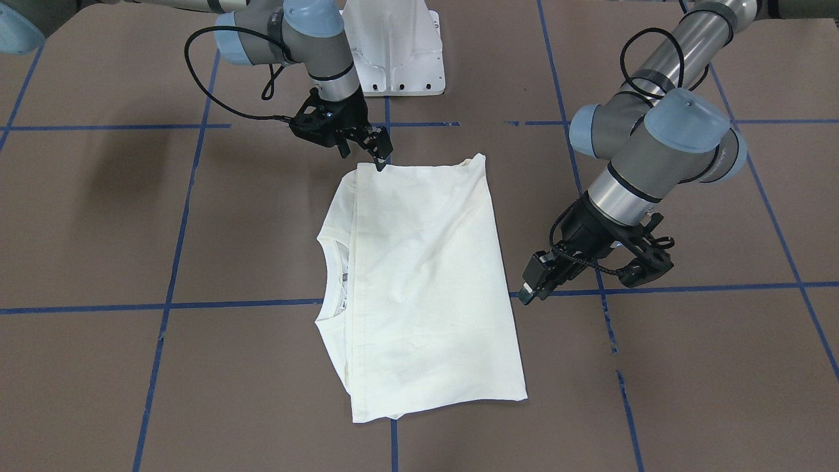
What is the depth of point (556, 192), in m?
0.95
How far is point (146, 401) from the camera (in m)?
0.75
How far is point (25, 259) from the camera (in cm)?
83.2
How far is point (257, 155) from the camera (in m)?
0.96
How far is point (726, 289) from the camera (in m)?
0.88
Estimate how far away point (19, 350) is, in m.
0.77
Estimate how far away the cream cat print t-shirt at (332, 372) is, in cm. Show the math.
Opposite edges: (314, 322), (351, 422)
Actual size: about 18.2 cm
Apparent size = sqrt((351 - 314)^2 + (422 - 322)^2) = 107 px
Focal length: about 450 px
Depth = focal length * actual size / apparent size = 450 * 18.2 / 107 = 76.5 cm
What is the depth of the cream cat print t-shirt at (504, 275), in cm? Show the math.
Opposite edges: (482, 153), (527, 397)
Actual size: about 47.3 cm
Apparent size = sqrt((527 - 482)^2 + (397 - 153)^2) = 248 px
Depth = focal length * actual size / apparent size = 450 * 47.3 / 248 = 85.8 cm
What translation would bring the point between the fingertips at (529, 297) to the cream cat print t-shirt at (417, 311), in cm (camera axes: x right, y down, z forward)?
-17.0, 4.3, 13.7
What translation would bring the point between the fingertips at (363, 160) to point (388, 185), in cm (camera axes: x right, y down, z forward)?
4.7, 4.6, 2.7
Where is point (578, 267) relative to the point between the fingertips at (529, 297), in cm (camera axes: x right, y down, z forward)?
5.3, -4.9, -5.6
